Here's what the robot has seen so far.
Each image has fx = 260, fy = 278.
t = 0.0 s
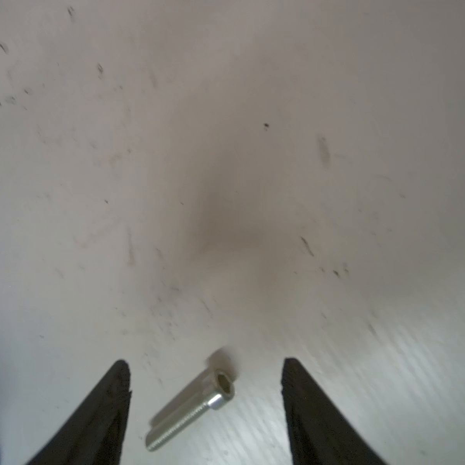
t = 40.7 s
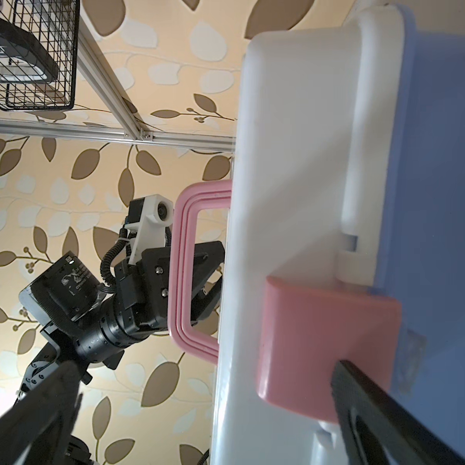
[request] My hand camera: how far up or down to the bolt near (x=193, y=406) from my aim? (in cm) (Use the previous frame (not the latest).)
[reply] down 6.1 cm
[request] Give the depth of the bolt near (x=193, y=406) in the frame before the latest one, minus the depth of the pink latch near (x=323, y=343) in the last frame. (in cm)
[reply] 4.7 cm
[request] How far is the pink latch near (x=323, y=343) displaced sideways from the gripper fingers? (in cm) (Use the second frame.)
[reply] right 4.6 cm
